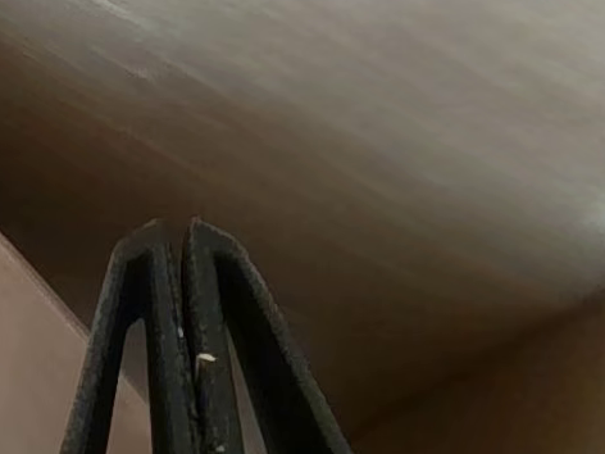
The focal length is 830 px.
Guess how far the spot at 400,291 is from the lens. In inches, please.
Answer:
~9.3 inches
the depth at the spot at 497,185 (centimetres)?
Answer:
~19.1 centimetres
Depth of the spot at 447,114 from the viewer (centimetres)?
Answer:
~18.0 centimetres
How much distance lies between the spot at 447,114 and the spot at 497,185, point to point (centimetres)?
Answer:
~2.2 centimetres
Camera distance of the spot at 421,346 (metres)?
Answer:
~0.255 metres
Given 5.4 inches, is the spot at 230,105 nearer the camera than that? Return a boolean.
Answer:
False
